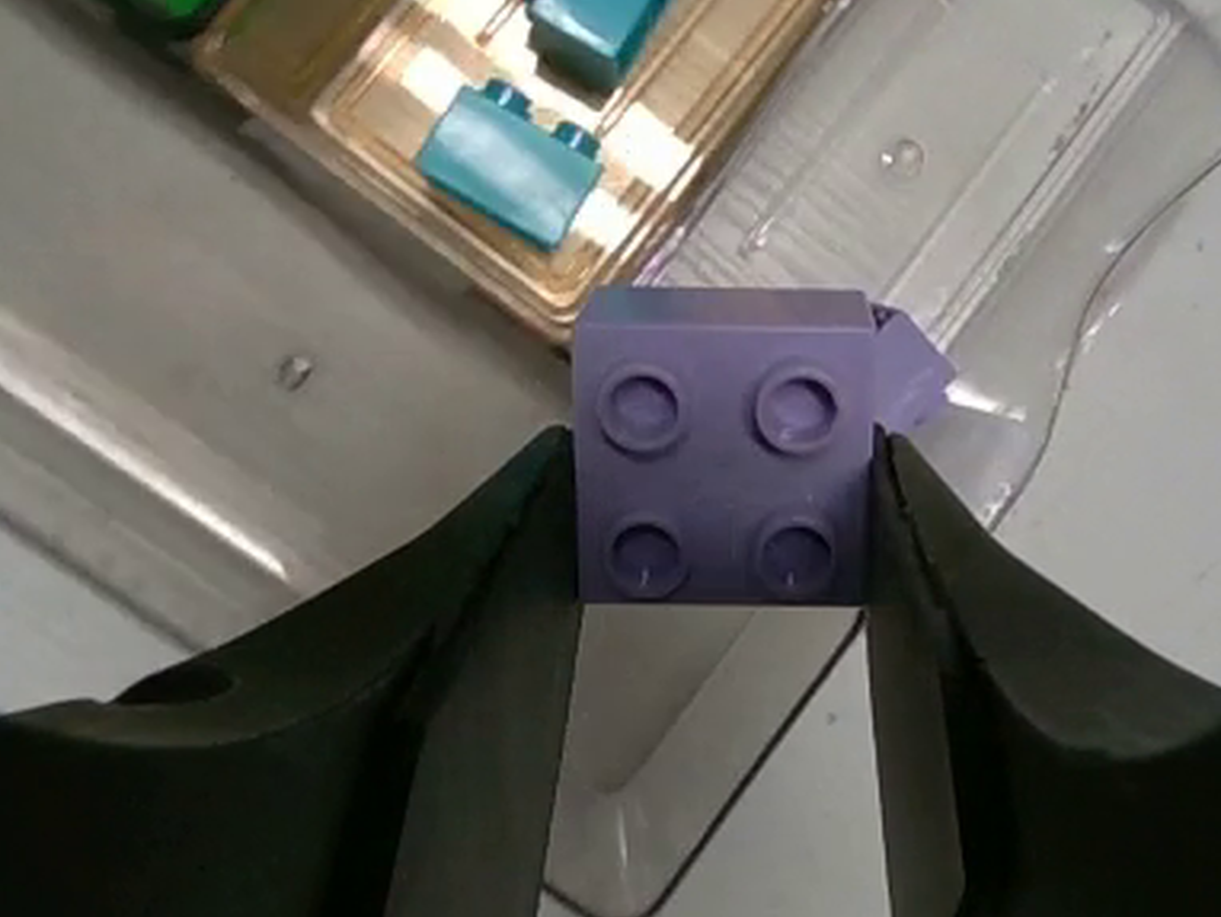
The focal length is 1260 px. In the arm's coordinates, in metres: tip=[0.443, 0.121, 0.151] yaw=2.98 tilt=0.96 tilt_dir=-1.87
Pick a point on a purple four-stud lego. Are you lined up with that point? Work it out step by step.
Purple four-stud lego: at (727, 400)
Going straight down, the gripper lands at: (728, 461)
Gap right in the image ~ -0.003 m
Gap up in the image ~ 0.007 m
Image right, in the arm's axes = (cos(yaw), sin(yaw)) = (cos(2.98), sin(2.98)) = (-0.987, 0.161)
Image up, in the arm's axes = (-sin(yaw), cos(yaw)) = (-0.161, -0.987)
Move = gap right * image right + gap up * image up = -0.003 * (-0.987, 0.161) + 0.007 * (-0.161, -0.987) = (0.002, -0.007) m
Goal = tip + move = (0.443, 0.121) + (0.002, -0.007) = (0.445, 0.114) m
Distance to move = sqrt(0.002**2 + (-0.007)**2) = 0.007 m
Lined up (within 0.02 m)? 0.007 < 0.02, so yes
